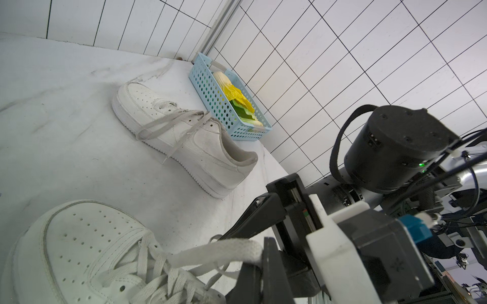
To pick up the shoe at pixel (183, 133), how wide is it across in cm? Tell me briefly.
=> The shoe at pixel (183, 133) has a width of 9.9 centimeters.
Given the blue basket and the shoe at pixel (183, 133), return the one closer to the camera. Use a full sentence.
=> Of the shoe at pixel (183, 133) and the blue basket, the one nearer the lens is the shoe.
